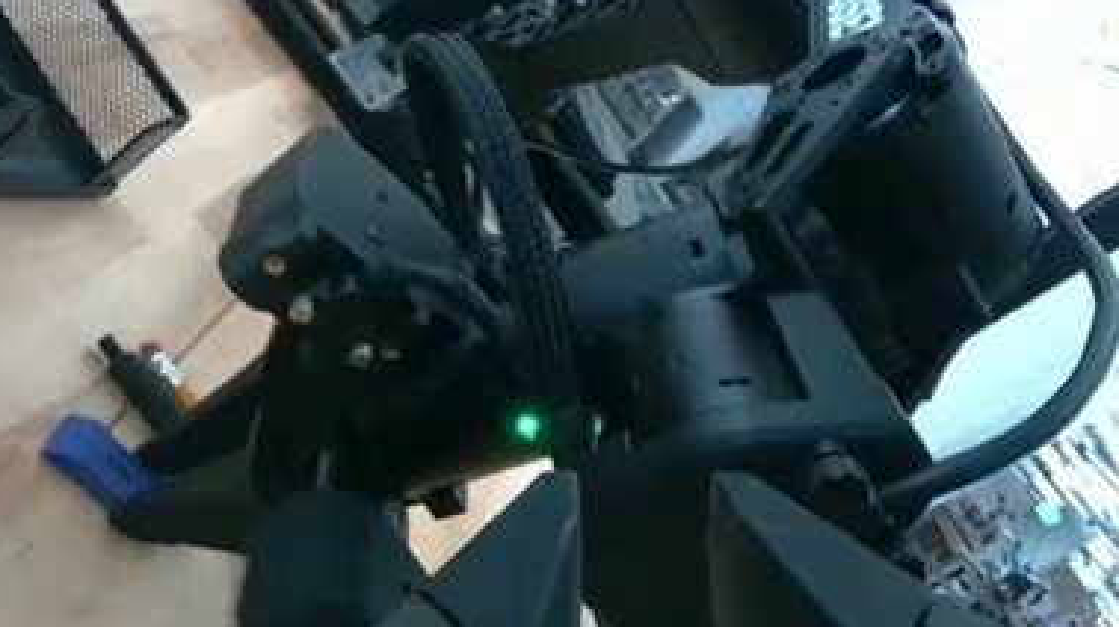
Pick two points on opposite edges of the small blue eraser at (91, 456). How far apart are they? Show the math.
True size ≈ 3.1 cm
Edge pixels: (57, 430), (138, 494)
Size in the image = √((138 - 57)² + (494 - 430)²) = 103 px
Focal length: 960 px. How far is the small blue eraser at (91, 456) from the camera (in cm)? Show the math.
Distance = focal length · true size / size in the image = 960 · 3.1 / 103 = 28.9 cm
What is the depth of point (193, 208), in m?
0.458
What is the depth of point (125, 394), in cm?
33.6
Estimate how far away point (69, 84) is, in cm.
39.6
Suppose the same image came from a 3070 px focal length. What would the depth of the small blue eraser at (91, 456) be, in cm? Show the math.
Distance = focal length · true size / size in the image = 3070 · 3.1 / 103 = 92.4 cm
